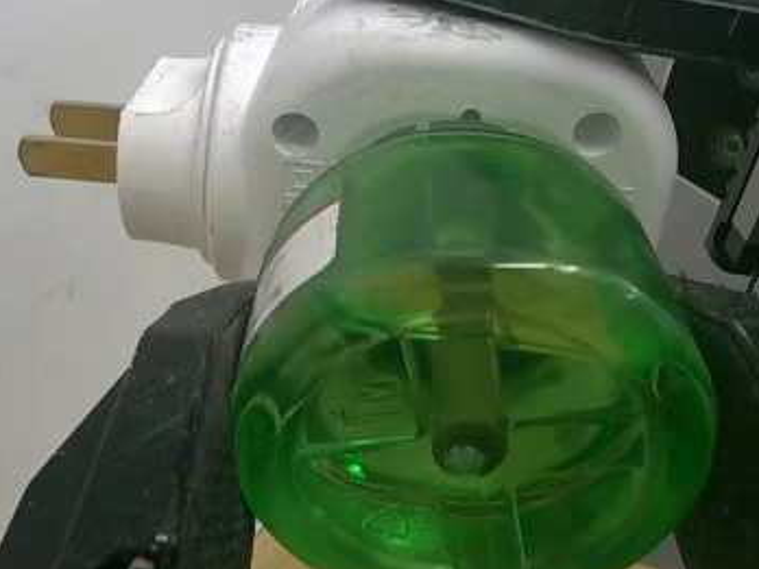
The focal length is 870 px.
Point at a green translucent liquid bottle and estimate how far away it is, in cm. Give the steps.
Location: (474, 408)
Edge pixels: (241, 368), (703, 368)
Apparent span = 703 - 241 = 462 px
Actual span ≈ 3.7 cm
Depth = focal length · actual span / apparent span = 870 · 3.7 / 462 = 7.0 cm
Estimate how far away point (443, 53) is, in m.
0.087
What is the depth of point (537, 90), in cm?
8.7
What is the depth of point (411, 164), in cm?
8.1
